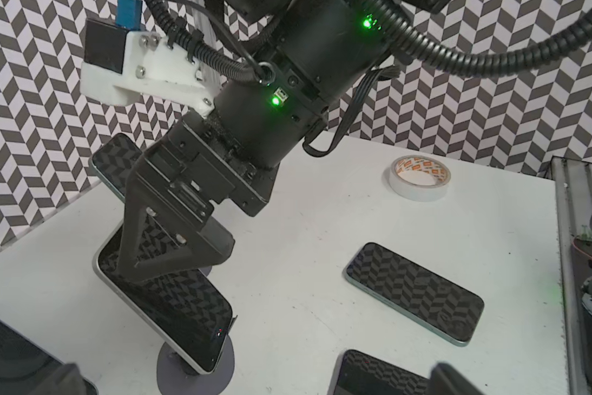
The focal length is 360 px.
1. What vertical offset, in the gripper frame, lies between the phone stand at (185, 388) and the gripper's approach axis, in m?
In the gripper's frame, the phone stand at (185, 388) sits relative to its pointing line, up or down, at 0.261 meters down.
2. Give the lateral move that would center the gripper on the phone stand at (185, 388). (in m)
The sideways correction needed to align the end effector with the phone stand at (185, 388) is 0.060 meters to the left.
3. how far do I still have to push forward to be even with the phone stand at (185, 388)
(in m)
Depth-wise, along the approach, the phone stand at (185, 388) lies in front of the fingers by 0.177 meters.
